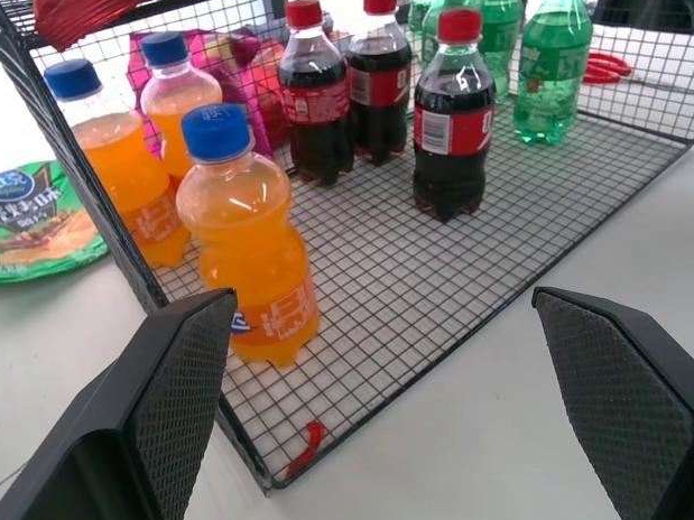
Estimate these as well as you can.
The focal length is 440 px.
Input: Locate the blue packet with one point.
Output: Not in frame.
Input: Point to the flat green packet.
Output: column 37, row 219
